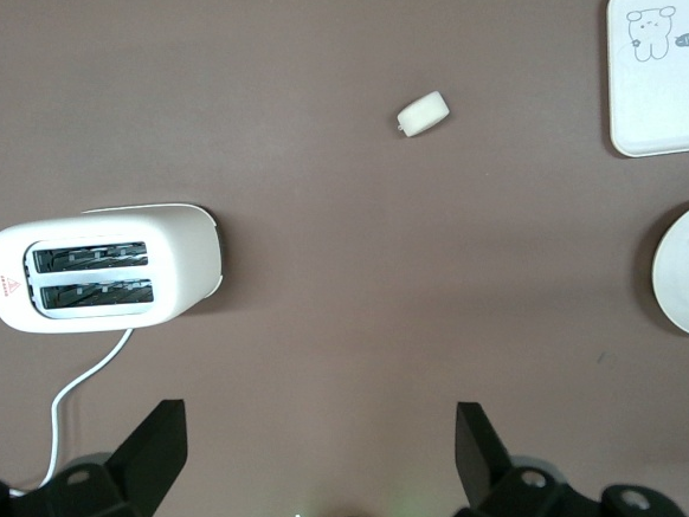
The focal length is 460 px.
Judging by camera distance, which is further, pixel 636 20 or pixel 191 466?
pixel 191 466

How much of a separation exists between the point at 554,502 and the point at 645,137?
0.65 metres

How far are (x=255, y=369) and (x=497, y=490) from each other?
0.61 meters

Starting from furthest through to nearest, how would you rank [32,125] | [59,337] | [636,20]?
[59,337]
[32,125]
[636,20]

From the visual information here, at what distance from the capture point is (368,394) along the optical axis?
679mm

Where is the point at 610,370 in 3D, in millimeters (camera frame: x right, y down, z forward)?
(386, 163, 658)

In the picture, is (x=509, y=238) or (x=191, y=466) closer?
(x=509, y=238)

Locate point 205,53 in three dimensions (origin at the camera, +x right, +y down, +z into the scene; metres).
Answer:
(-0.186, -0.274, 0.609)

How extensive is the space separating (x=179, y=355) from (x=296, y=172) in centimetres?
32.2

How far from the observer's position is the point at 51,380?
69.7 cm

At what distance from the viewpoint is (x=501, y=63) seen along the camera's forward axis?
596 millimetres

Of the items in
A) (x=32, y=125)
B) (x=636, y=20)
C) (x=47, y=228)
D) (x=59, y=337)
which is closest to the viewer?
(x=47, y=228)

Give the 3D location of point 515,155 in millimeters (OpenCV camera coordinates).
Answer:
(231, -139, 615)

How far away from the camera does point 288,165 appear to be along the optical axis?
629 mm

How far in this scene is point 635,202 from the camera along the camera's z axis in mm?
618

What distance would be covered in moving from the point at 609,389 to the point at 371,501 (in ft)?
1.29

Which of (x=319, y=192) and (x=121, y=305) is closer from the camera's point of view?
(x=121, y=305)

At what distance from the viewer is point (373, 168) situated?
62.5 cm

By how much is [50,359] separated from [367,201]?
0.53 meters

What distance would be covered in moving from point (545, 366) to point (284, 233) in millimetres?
421

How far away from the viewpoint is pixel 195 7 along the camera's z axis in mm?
600

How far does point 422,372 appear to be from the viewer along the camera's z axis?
2.198 ft

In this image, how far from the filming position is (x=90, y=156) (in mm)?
638
